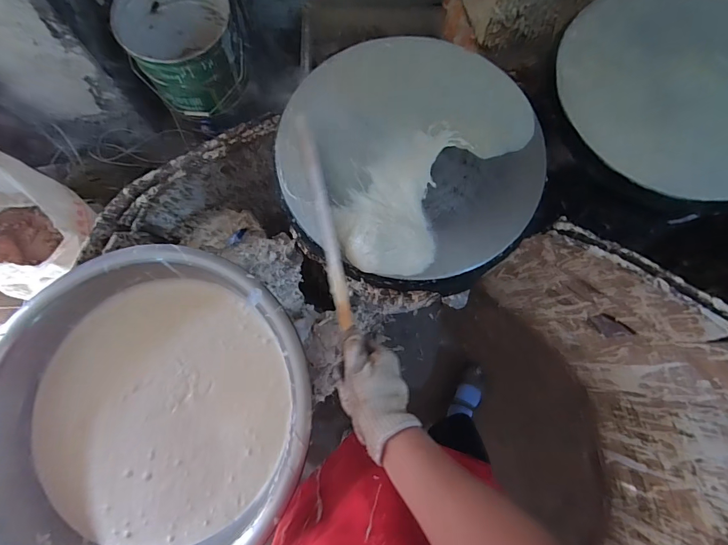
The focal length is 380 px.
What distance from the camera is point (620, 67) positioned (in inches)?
23.12

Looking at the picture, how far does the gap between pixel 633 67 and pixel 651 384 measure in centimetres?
75.2

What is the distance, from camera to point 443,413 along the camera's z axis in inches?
47.16

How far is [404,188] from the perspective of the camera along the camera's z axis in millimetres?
524

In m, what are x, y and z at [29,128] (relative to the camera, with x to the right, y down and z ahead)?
(-1.153, -0.498, 1.322)

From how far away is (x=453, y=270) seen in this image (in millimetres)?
518

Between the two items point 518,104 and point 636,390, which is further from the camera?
point 636,390

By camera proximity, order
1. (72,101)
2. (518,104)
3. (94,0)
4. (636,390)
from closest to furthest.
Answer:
(518,104) → (636,390) → (94,0) → (72,101)

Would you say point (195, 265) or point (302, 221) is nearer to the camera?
point (302, 221)

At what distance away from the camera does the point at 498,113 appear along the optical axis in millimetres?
560

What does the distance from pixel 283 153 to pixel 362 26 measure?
1.187 metres

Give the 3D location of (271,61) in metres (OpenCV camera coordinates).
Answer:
(-0.372, -0.851, 1.546)

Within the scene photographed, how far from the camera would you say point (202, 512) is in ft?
1.994

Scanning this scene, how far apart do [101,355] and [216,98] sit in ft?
2.668

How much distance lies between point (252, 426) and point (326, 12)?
1.422 meters

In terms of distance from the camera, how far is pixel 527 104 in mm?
576

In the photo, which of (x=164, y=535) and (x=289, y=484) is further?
(x=164, y=535)

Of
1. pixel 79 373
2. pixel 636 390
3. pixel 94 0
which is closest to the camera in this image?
pixel 79 373

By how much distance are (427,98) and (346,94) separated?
120 mm

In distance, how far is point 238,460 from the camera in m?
0.627

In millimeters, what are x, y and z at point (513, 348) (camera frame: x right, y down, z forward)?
(531, 270, 1363)

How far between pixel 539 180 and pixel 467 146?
0.114 metres

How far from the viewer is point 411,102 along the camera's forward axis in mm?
568
